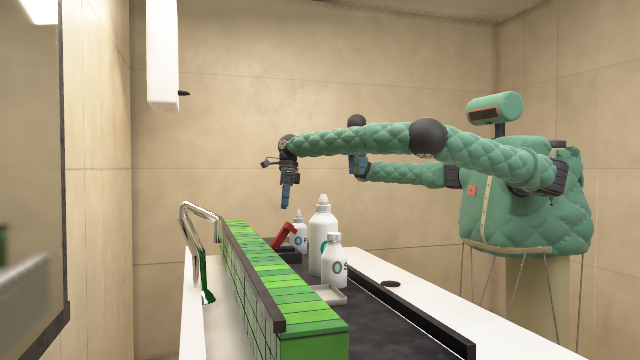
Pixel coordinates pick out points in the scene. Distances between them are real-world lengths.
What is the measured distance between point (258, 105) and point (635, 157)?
7.307ft

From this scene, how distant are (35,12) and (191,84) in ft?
5.989

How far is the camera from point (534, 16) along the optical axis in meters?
2.932

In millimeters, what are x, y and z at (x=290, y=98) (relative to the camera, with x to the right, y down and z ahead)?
(-201, -554, 2812)

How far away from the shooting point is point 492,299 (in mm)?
3362

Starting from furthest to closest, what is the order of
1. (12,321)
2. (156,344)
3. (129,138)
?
(156,344), (129,138), (12,321)

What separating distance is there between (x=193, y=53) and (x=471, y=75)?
2081 mm

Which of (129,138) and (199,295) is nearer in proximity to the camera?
(199,295)

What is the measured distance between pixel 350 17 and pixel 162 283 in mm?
2191

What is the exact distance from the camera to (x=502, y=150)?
1262 mm

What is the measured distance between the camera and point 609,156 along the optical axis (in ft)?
7.927

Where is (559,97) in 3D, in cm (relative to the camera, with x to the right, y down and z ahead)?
(158.7, -54.7, 274.0)

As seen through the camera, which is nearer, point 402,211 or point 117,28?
point 117,28

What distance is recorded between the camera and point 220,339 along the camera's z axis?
980mm

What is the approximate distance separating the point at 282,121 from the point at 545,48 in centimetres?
187.5

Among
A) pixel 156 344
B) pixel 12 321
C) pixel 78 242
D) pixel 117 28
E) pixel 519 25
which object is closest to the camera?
pixel 12 321

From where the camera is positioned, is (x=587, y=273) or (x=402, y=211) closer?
(x=587, y=273)

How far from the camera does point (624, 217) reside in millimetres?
2336

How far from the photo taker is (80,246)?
1.345 metres

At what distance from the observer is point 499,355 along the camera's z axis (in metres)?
0.898

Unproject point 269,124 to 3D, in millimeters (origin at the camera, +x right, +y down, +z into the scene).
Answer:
(-339, -372, 2775)

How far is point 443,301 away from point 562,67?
219.9cm

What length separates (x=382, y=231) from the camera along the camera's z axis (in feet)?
10.003
